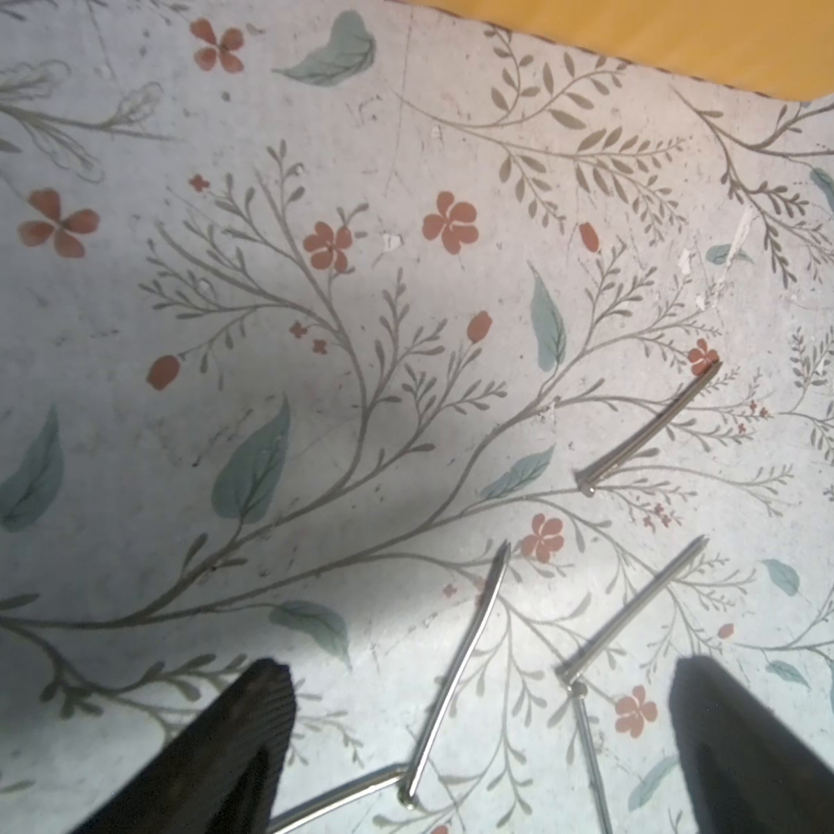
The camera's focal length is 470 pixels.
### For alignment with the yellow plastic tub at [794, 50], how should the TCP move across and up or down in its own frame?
To center the yellow plastic tub at [794, 50] on the tool axis, the gripper moves 9.8 cm to the right and 11.7 cm up.

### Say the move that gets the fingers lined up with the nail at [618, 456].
You'd go 4.8 cm to the right and 0.6 cm up.

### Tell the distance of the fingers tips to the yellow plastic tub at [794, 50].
I estimate 19.1 cm.

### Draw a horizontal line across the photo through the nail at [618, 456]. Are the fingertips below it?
Yes.

